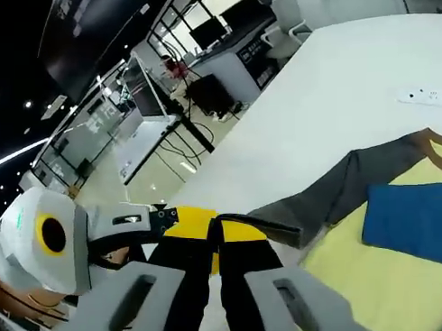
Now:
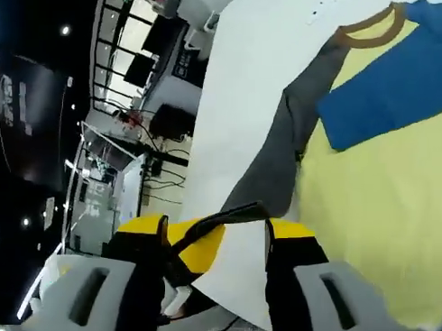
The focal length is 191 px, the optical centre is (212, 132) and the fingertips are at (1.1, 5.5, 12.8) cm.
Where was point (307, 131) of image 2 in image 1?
[350, 205]
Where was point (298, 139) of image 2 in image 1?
[338, 207]
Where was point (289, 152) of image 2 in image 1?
[322, 212]
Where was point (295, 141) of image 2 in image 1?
[335, 206]
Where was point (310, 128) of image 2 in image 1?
[354, 205]
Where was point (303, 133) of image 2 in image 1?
[345, 206]
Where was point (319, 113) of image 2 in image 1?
[369, 197]
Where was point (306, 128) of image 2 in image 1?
[350, 202]
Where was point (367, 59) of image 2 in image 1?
[431, 178]
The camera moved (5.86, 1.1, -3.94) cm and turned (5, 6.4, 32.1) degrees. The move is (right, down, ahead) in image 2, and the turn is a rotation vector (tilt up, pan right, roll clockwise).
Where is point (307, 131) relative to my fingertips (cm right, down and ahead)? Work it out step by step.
In image 1: (350, 205)
Lens distortion: too large to triangulate
Depth by eye ≈ 25.5 cm
Right of the camera ≈ 13.9 cm
Down from the camera ≈ -0.1 cm
From the fingertips = (right, down, depth) − fingertips = (13.9, -0.1, 25.5) − (1.1, 5.5, 12.8) = (12.8, -5.6, 12.7) cm
Between the fingers? no
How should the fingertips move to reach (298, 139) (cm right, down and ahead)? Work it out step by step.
In image 1: (338, 207)
Lens distortion: too large to triangulate
Depth by eye ≈ 26.2 cm
Right of the camera ≈ 12.7 cm
Down from the camera ≈ 1.1 cm
From the fingertips = (right, down, depth) − fingertips = (12.7, 1.1, 26.2) − (1.1, 5.5, 12.8) = (11.6, -4.4, 13.4) cm
Between the fingers? no
